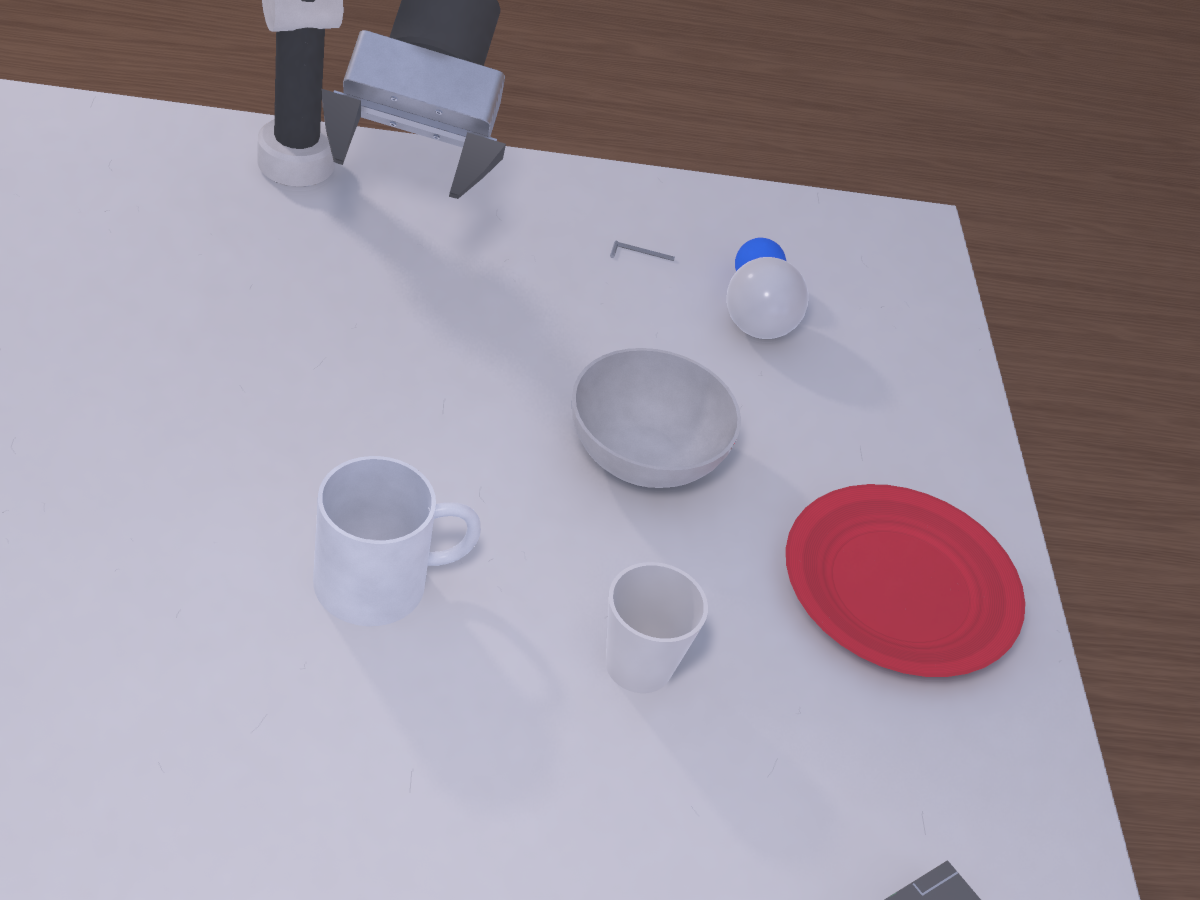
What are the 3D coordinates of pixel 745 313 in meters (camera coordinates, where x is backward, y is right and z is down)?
(-1.378, 0.127, -0.119)

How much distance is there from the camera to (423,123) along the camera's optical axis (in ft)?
3.851

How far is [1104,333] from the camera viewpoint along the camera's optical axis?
8.501 feet

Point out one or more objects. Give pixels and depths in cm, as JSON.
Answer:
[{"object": "hex key", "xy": [639, 250], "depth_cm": 147.3}, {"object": "ball", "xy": [767, 298], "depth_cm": 136.7}]

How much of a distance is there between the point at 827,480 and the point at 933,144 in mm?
1743

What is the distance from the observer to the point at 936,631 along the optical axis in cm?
121.0

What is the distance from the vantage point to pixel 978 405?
4.610ft

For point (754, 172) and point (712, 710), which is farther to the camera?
point (754, 172)

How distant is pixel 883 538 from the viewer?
1268 mm

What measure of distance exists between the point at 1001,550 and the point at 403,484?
482 mm

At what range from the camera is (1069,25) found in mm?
3293

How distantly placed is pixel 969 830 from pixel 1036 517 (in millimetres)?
324

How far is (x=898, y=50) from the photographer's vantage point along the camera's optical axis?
3.108 m

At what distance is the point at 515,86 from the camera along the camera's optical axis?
2.802m

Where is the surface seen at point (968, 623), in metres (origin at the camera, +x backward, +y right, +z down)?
(-1.218, 0.283, 0.133)

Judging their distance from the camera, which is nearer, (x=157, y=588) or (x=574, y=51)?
(x=157, y=588)

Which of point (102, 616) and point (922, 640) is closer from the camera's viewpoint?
point (102, 616)

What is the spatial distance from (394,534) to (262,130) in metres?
0.479
